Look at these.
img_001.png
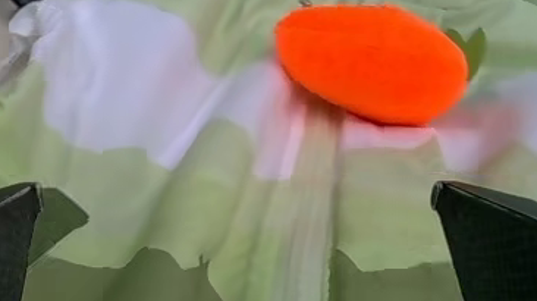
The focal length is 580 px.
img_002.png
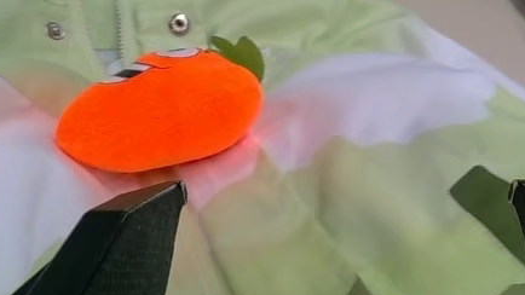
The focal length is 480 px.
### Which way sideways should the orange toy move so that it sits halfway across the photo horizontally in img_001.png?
left

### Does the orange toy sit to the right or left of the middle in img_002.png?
left

